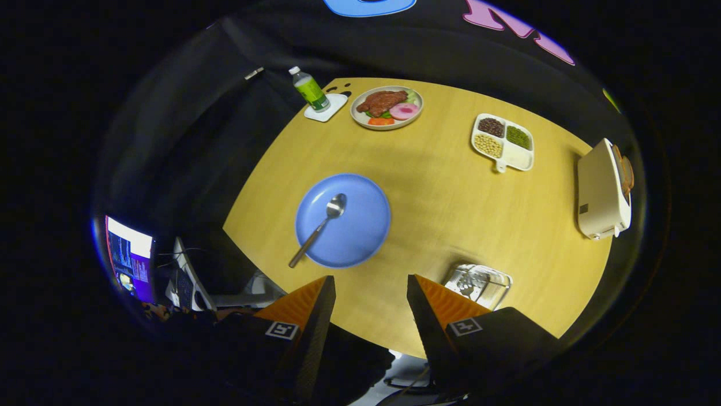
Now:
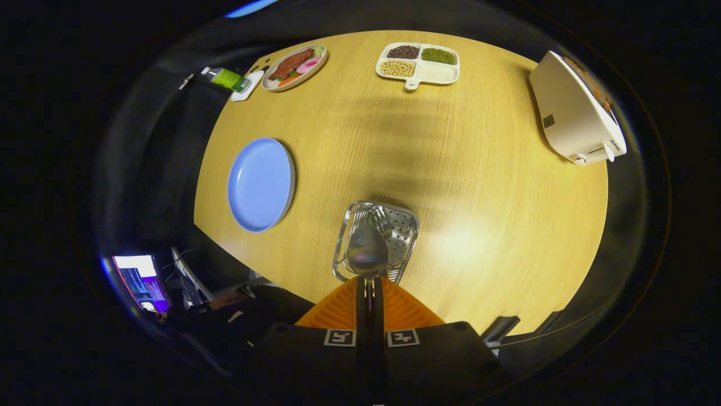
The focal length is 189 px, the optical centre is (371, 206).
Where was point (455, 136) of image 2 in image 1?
[522, 217]
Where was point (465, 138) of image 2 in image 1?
[528, 220]
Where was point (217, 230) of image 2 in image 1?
[258, 244]
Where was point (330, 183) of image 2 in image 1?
[421, 240]
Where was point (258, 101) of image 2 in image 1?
[340, 129]
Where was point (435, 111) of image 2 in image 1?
[512, 193]
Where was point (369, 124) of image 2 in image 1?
[463, 194]
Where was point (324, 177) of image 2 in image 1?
[415, 233]
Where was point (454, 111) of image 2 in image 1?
[524, 196]
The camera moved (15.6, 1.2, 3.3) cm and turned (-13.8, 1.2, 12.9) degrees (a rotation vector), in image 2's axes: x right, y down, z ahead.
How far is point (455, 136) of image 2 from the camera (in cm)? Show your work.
Same point in image 1: (522, 217)
Lens distortion: too large to triangulate
Depth ≈ 25.1 cm
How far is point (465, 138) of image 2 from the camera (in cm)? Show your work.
Same point in image 1: (528, 220)
Lens distortion: too large to triangulate
Depth ≈ 24.6 cm
